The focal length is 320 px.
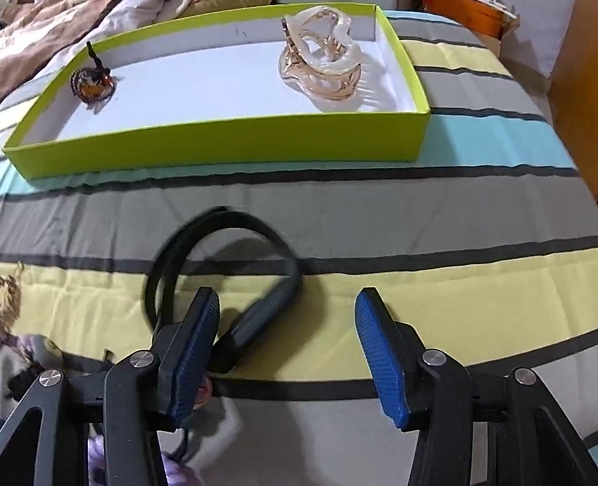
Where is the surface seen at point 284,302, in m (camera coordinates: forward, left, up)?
(0.117, 0.005, -0.022)

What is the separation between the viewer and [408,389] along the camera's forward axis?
0.231ft

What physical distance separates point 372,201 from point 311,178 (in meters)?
0.032

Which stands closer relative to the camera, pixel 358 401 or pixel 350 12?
pixel 358 401

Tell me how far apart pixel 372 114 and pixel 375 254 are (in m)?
0.060

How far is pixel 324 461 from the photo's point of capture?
97 millimetres

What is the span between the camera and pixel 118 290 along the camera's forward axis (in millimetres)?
132

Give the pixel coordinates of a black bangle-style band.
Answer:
(230, 266)

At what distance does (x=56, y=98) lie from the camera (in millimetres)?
194

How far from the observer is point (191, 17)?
0.208 meters

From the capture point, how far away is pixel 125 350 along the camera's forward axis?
118 millimetres

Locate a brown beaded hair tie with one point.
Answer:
(93, 83)

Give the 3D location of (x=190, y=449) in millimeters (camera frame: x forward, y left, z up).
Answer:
(99, 40, -79)

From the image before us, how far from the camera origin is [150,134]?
0.140 meters

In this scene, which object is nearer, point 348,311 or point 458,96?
point 348,311

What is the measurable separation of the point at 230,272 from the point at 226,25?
20.9 centimetres

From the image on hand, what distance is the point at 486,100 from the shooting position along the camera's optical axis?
0.596 ft

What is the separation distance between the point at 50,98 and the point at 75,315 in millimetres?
192

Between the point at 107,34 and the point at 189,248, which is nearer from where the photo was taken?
the point at 189,248
